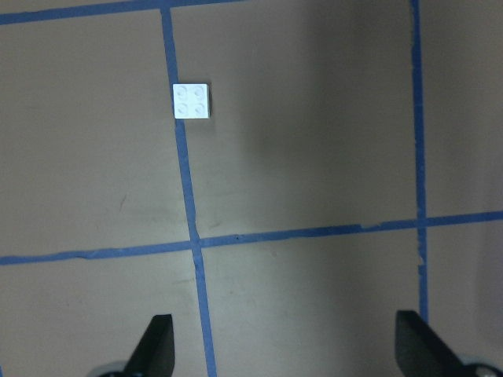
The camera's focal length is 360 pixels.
the block near 191,97 L-R distance from jaws - Left: 2.9 inches
the block near 191,97 forward distance from tips along the approach axis - 7.9 inches
Tool tip up/down in camera frame to the block near 191,97 - Up
